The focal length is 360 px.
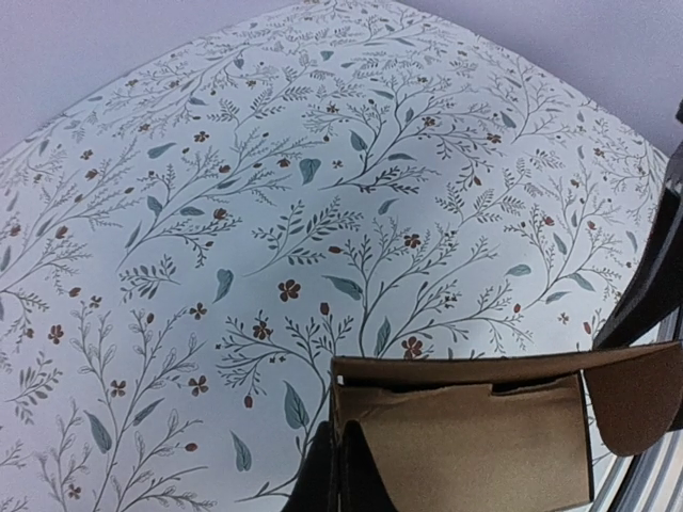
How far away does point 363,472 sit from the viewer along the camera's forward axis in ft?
0.223

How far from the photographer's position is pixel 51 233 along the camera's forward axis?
276mm

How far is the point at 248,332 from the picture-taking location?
0.790 feet

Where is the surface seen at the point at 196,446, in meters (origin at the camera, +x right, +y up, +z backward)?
(-0.090, -0.125, -0.196)

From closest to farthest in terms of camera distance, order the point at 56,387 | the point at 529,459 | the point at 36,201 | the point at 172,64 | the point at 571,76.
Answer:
the point at 529,459
the point at 56,387
the point at 36,201
the point at 172,64
the point at 571,76

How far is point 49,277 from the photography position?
0.252 m

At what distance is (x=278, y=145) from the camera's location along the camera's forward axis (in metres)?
0.340

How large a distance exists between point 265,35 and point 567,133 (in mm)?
448

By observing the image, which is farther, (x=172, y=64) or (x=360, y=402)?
(x=172, y=64)

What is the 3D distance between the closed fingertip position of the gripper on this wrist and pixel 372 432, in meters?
0.031

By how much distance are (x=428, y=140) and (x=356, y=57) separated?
0.185 meters

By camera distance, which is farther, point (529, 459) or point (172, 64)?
point (172, 64)

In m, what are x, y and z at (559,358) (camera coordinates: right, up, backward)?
(0.071, -0.035, -0.098)

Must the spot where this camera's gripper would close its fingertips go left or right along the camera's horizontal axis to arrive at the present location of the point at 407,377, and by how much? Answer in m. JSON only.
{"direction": "right", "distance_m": 0.021}

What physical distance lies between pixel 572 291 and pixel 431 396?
217 millimetres

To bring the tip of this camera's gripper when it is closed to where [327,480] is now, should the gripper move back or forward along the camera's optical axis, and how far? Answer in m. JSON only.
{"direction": "back", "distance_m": 0.028}

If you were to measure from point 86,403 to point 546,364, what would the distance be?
0.909ft

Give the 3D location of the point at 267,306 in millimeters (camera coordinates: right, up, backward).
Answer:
(-50, -40, -251)

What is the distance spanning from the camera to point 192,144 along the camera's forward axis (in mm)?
339

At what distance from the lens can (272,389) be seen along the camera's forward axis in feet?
0.723

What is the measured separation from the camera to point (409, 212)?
30.1 centimetres

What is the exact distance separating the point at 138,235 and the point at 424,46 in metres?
0.463

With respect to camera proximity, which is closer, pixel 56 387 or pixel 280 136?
pixel 56 387

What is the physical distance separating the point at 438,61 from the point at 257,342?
437mm

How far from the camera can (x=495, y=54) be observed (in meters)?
0.487

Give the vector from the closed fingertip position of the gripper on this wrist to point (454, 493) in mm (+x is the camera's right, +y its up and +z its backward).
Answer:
(41, -34, -13)

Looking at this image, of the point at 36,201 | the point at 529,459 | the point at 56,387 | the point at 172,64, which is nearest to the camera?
the point at 529,459
